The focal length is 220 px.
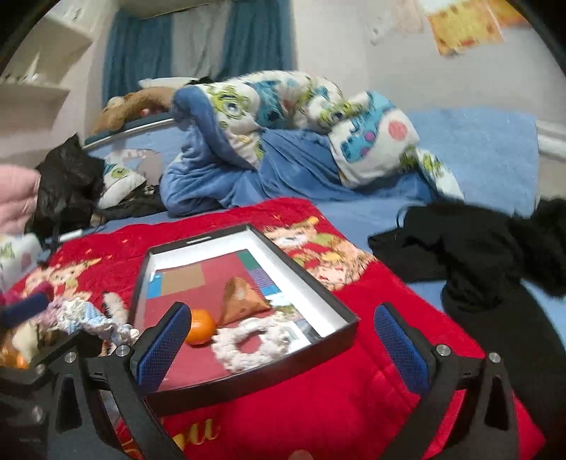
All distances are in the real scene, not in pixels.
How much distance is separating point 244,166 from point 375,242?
1.892 feet

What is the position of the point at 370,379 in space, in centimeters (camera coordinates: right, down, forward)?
(7.4, 11.6, 14.3)

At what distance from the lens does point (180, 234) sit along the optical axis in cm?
52.4

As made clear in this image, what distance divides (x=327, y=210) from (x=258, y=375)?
53.9 cm

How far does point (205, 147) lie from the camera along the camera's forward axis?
28.01 inches

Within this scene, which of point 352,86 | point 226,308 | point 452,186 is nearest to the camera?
point 226,308

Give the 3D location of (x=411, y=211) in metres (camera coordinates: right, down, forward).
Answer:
(0.279, -0.062, 0.406)

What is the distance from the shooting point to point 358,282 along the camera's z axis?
270mm

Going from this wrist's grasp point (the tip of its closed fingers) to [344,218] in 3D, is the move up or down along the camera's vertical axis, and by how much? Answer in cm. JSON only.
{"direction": "up", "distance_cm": 9.3}

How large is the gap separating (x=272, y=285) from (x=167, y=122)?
47.61 inches

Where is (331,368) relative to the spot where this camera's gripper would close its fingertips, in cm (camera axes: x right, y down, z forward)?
(4.3, 7.6, 3.4)

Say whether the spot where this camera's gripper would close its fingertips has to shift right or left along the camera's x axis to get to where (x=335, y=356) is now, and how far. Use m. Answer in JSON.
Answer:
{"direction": "right", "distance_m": 0.048}

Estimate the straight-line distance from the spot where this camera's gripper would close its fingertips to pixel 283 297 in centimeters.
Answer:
13.2

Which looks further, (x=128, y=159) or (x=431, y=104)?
(x=128, y=159)

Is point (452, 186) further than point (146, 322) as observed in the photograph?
Yes

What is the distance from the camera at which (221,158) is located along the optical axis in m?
0.755

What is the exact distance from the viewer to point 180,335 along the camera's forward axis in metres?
0.093

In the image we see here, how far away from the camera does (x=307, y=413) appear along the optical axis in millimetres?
125

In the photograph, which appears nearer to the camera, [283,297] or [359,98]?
[283,297]

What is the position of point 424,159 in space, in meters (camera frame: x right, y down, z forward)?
(0.567, -0.320, 0.687)

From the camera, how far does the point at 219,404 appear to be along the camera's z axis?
0.134m

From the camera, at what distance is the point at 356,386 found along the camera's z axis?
141 millimetres

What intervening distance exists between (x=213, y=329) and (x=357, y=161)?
2.322 feet

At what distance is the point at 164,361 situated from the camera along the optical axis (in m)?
0.074

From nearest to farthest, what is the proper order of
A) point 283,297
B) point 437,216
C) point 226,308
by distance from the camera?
point 226,308
point 283,297
point 437,216

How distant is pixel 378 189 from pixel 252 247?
586 mm

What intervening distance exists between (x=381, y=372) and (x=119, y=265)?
508 mm
